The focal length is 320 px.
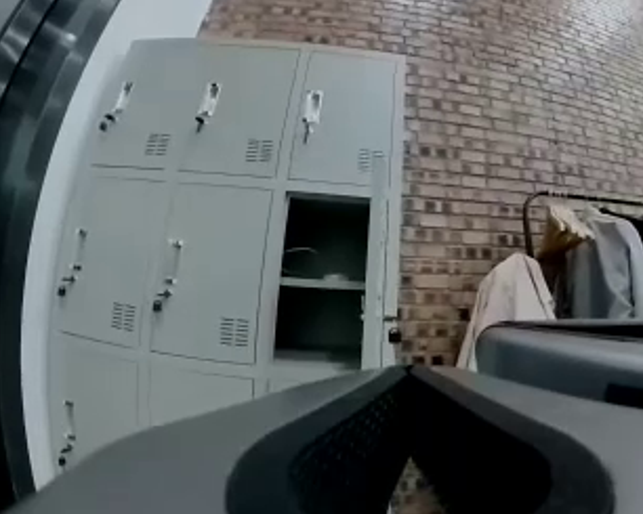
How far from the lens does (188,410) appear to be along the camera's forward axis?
0.729 metres

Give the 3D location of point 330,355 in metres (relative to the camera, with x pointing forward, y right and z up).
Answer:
(0.816, 0.019, -0.255)

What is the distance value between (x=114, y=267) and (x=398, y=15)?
1.630 metres

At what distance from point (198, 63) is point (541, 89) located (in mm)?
1573

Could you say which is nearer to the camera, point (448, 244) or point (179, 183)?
point (179, 183)

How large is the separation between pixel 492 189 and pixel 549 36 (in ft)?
3.882

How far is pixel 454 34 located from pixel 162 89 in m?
1.388

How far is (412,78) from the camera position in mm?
1263

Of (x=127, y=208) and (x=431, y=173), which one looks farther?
(x=431, y=173)

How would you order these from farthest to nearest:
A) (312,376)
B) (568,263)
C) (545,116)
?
(545,116)
(568,263)
(312,376)

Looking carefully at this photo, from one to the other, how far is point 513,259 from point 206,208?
0.943 metres

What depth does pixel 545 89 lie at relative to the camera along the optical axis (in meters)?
1.231

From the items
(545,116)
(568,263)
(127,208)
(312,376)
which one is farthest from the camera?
(545,116)

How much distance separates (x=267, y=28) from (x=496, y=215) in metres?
1.387

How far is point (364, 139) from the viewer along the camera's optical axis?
0.799 metres

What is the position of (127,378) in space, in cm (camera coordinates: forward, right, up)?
(74.6, -48.5, -30.1)

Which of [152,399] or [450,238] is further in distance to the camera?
[450,238]

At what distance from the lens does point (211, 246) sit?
30.71 inches

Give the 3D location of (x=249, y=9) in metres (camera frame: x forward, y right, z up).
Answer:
(1.350, -0.428, 1.222)

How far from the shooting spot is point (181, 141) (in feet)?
2.688

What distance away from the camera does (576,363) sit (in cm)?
6.5

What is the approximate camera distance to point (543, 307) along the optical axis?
0.821 meters

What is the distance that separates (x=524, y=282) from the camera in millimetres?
867
